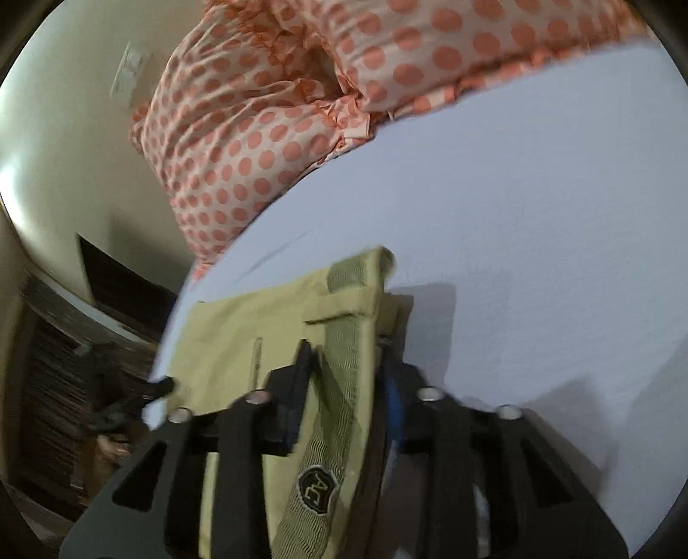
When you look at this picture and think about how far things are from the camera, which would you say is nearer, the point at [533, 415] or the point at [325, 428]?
The point at [533, 415].
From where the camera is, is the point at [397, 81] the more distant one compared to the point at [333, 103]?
No.
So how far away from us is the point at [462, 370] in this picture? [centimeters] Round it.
Approximately 10 centimeters.
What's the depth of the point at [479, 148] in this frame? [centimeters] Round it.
Approximately 15 centimeters.
